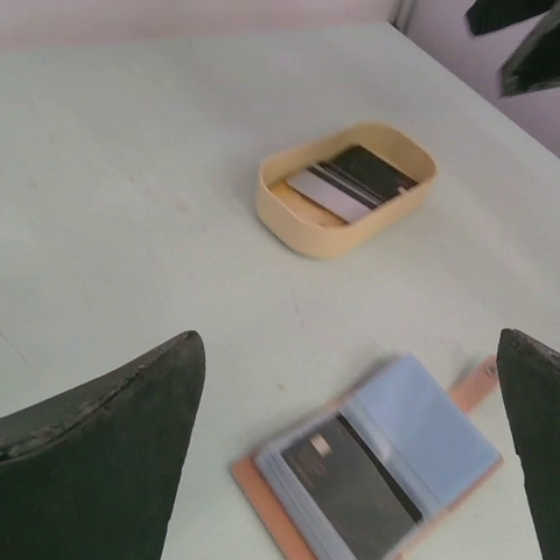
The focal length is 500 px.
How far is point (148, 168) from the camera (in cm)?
45.2
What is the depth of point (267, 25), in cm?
68.1
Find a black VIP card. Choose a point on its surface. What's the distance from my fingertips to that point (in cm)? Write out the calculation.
Where the fingertips would meet: pixel (350, 341), depth: about 14.9 cm
Black VIP card: pixel (365, 504), depth: about 30.3 cm
Ahead = object depth - fingertip depth = 30.3 - 14.9 = 15.4 cm
Right of the fingertips: about 0.7 cm
Down from the fingertips: about 11.7 cm
Distance = sqrt(ahead^2 + right^2 + down^2) = sqrt(15.4^2 + 0.7^2 + 11.7^2) = 19.4 cm
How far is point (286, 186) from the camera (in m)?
0.460
